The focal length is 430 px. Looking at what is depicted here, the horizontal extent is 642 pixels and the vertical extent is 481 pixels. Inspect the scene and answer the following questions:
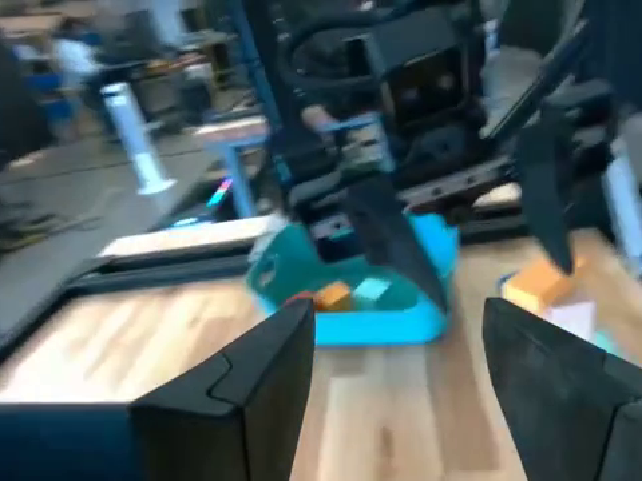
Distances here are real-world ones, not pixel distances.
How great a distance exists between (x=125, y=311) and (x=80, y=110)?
516.8 centimetres

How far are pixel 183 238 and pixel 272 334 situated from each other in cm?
69.7

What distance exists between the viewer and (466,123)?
0.769 feet

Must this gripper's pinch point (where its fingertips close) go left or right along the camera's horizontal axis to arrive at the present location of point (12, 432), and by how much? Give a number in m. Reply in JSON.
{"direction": "left", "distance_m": 0.046}

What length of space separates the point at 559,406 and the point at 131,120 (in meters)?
4.221

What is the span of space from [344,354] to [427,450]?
13.2 centimetres

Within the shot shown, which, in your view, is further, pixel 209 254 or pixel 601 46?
pixel 209 254

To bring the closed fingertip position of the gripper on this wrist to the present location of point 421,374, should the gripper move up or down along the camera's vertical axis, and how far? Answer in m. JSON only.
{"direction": "down", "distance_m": 0.100}

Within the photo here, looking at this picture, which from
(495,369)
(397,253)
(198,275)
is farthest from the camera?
(198,275)

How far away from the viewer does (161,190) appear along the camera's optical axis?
386.3 centimetres

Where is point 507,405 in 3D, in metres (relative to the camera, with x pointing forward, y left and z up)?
(0.089, -0.040, -0.035)

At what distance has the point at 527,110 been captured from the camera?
454mm

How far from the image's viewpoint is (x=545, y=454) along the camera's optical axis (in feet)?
0.244

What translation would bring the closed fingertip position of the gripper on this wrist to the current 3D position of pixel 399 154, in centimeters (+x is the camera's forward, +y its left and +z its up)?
(13.8, -2.4, 6.9)

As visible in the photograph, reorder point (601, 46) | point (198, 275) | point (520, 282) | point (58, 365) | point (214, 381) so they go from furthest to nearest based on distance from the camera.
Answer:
point (198, 275)
point (58, 365)
point (601, 46)
point (520, 282)
point (214, 381)

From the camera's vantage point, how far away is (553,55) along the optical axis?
0.431 metres

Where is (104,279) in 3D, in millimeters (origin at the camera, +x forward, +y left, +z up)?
(657, 310, -57)

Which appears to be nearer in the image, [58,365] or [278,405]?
[278,405]

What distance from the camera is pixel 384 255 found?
241 millimetres

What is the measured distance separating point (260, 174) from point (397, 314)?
1537 millimetres

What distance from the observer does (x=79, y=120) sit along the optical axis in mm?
5005

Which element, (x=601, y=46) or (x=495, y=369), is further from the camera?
(x=601, y=46)

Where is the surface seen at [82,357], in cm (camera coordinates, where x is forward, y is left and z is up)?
(52.8, 27.5, -13.6)

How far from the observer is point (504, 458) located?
0.959 ft

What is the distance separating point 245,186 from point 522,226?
1.319m

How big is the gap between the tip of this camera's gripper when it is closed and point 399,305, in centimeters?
36.6

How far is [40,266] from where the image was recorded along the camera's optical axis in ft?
9.844
